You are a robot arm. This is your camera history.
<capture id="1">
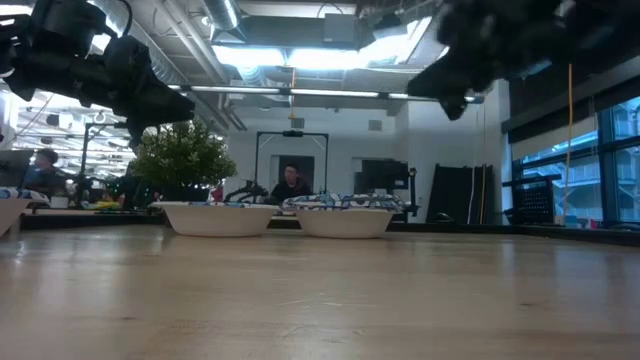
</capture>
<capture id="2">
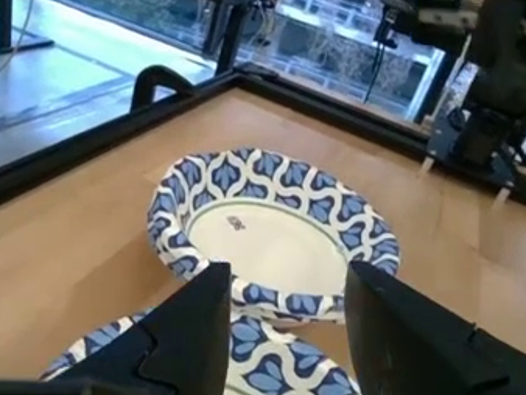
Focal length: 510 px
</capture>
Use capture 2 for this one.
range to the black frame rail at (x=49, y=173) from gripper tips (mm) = 387
